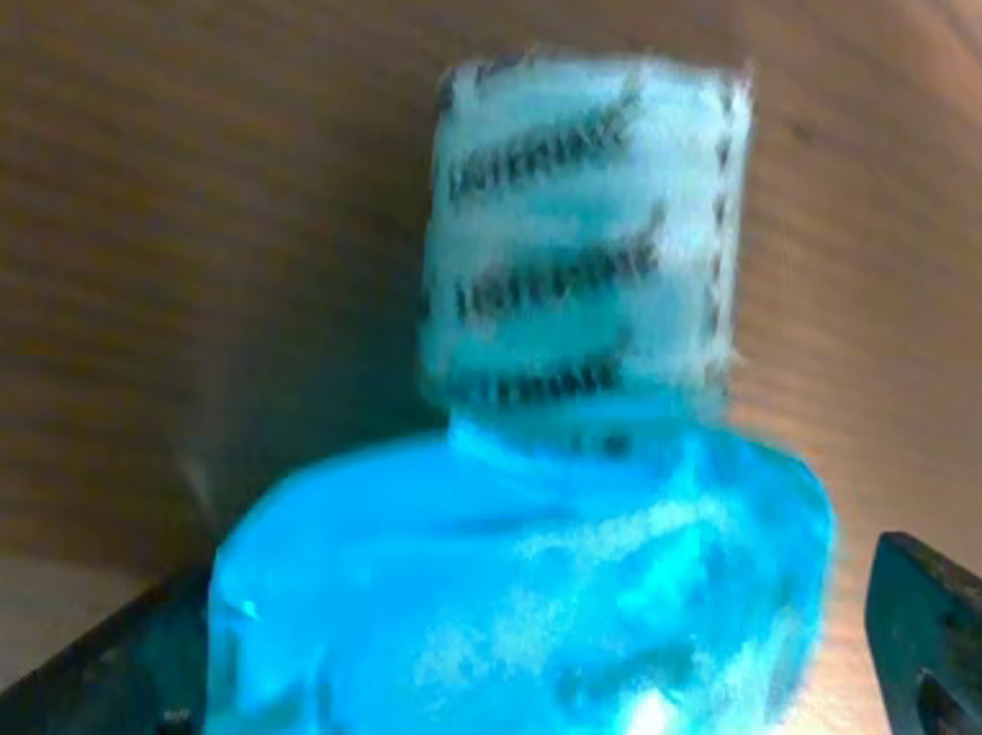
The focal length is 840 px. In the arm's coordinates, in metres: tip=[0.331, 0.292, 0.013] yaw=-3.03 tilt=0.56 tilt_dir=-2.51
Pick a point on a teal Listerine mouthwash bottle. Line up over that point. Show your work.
Teal Listerine mouthwash bottle: at (515, 592)
Spot straight below the gripper: (525, 626)
Error right in the picture ≈ -0.007 m
Error up in the picture ≈ 0.011 m
Picture right, in the arm's axes = (cos(yaw), sin(yaw)) = (cos(-3.03), sin(-3.03)) = (-0.994, -0.111)
Picture up, in the arm's axes = (-sin(yaw), cos(yaw)) = (0.111, -0.994)
Move = error right × picture right + error up × picture up = -0.007 × (-0.994, -0.111) + 0.011 × (0.111, -0.994) = (0.008, -0.010) m
New position = tip + move = (0.331, 0.292) + (0.008, -0.010) = (0.339, 0.282) m
Length of the move = √(0.008² + (-0.010)²) = 0.013 m
Lined up before moving (within 0.02 m)? 0.013 < 0.02, so yes
